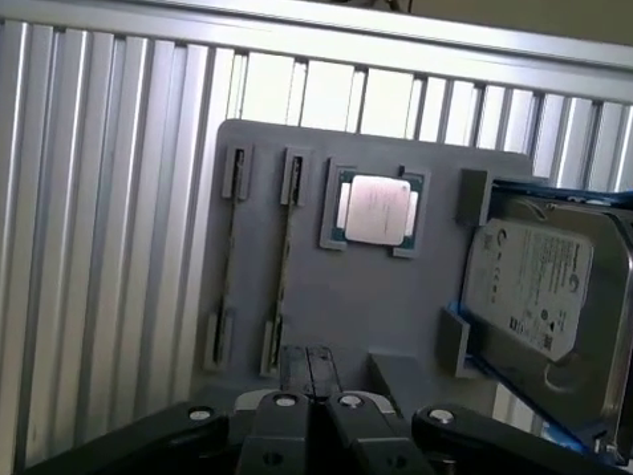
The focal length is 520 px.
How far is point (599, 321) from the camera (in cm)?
21.2
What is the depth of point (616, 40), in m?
1.179
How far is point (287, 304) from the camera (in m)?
0.348
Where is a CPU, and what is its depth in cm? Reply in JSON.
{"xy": [376, 208], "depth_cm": 32.9}
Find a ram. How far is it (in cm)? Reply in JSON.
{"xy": [232, 264], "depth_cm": 34.7}
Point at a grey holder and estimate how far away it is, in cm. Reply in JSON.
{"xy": [369, 311], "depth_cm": 34.9}
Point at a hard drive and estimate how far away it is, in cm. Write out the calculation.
Location: (548, 285)
Opposite edges: (548, 419), (588, 201)
Apparent size = sqrt((588 - 548)**2 + (419 - 201)**2) = 222 px
True size ~ 10.2 cm
Distance from the camera = focal length * true size / apparent size = 520 * 10.2 / 222 = 23.9 cm
